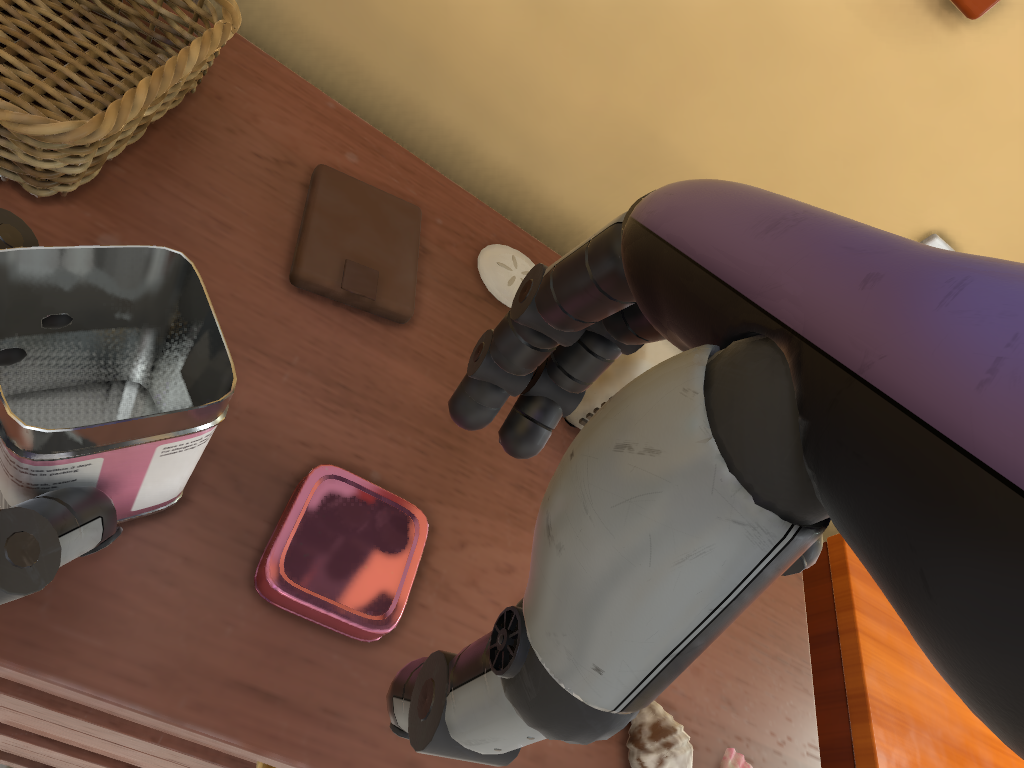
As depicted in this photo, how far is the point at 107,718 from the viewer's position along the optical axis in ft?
1.360

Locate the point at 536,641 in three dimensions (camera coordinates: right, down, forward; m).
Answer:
(0.006, 0.060, 0.155)

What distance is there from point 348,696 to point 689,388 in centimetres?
27.8

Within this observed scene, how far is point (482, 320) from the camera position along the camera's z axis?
514 millimetres

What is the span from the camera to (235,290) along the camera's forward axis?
1.332 feet

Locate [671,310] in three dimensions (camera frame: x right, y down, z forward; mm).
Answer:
(41, -19, 169)

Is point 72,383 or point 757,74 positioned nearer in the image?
point 72,383

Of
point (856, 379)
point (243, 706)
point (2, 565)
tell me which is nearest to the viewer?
point (856, 379)

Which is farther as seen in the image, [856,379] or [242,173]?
[242,173]

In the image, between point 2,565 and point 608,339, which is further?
point 608,339

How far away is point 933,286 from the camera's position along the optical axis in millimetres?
104

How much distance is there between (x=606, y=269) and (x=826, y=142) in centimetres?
39.5

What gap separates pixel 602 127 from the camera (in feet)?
1.804

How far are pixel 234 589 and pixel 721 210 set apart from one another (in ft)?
0.939

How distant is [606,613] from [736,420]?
0.050 meters

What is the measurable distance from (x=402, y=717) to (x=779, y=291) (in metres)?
0.189

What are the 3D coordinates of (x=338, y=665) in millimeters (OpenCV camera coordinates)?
(-88, 142, 334)

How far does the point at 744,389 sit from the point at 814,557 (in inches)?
4.67

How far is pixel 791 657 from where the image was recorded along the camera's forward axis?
1.714 feet

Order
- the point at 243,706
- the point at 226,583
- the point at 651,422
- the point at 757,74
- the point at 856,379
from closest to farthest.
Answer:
the point at 856,379 < the point at 651,422 < the point at 243,706 < the point at 226,583 < the point at 757,74

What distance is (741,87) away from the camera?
505 mm

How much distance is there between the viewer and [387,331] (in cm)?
45.6

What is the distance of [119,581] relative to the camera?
299 mm
